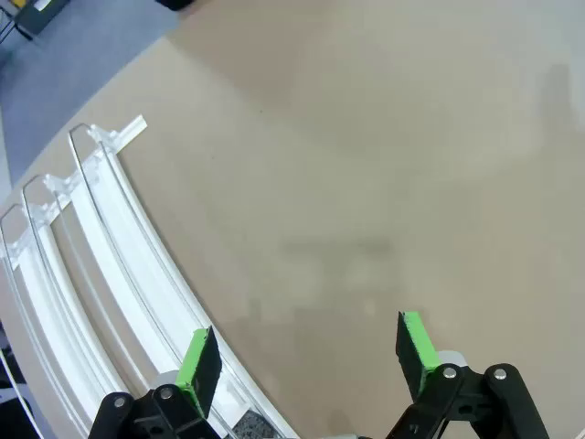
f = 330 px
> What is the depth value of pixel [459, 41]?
About 25.1 cm.
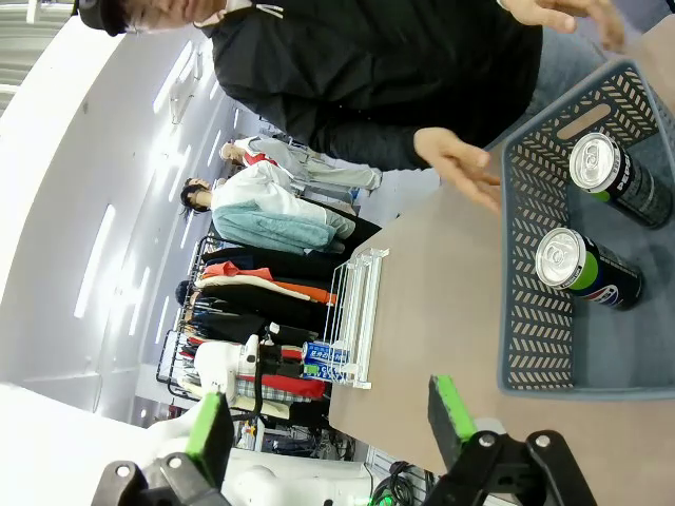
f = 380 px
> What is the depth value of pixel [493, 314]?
About 58.3 cm.
